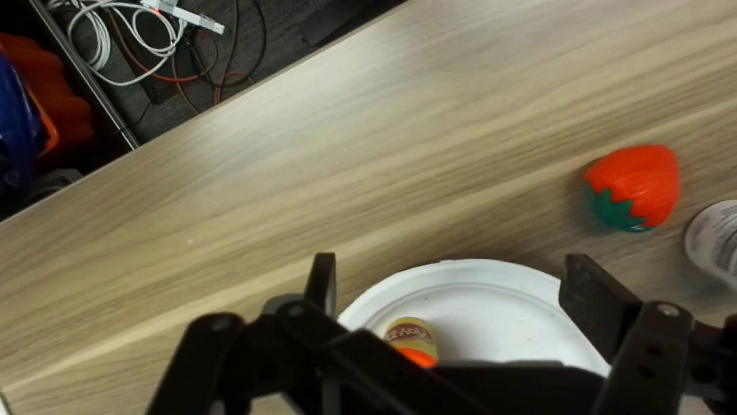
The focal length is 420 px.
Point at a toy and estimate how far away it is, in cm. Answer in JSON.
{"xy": [633, 188], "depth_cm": 21.5}
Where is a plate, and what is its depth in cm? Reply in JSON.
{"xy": [485, 300], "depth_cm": 28.3}
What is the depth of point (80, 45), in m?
1.384
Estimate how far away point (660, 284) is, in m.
0.266
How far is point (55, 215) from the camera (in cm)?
32.0
